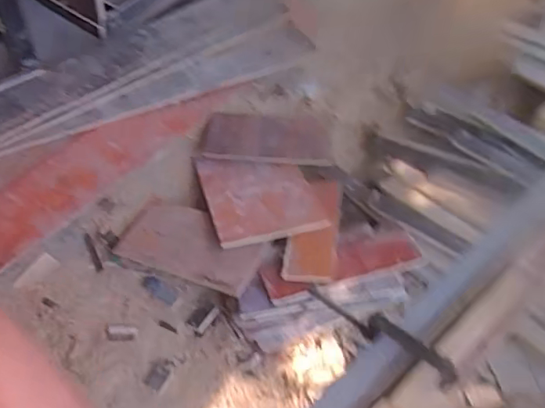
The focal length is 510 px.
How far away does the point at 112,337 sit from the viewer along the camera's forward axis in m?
1.50

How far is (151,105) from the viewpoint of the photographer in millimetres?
2033

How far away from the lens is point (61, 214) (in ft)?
5.71

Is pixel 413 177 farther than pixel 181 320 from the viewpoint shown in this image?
Yes

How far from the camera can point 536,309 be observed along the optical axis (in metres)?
1.50

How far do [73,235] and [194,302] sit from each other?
0.50 m

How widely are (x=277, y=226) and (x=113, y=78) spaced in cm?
96.0

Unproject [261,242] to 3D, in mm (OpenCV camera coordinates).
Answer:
(-45, 124, 1614)

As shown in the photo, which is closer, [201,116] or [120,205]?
[120,205]

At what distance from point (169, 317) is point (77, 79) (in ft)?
3.66

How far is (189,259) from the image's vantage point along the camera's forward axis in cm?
161.6

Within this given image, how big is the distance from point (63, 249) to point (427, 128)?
1.37 m

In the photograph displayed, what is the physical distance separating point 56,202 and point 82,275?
319 millimetres

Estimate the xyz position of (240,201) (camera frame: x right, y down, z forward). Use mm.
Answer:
(-119, -6, 1778)

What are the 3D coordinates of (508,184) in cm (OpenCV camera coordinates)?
(72.5, -5.4, 176.8)

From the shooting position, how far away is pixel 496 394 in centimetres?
135.5

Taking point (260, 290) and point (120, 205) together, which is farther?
point (120, 205)

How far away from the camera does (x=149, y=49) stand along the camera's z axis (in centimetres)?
219.0

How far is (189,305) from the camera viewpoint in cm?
158.2

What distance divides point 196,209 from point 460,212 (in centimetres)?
84.0

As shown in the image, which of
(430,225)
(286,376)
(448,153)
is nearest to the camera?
(286,376)

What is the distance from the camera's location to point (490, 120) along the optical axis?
6.428 ft

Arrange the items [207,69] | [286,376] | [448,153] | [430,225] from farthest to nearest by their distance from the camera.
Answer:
[207,69] > [448,153] > [430,225] > [286,376]
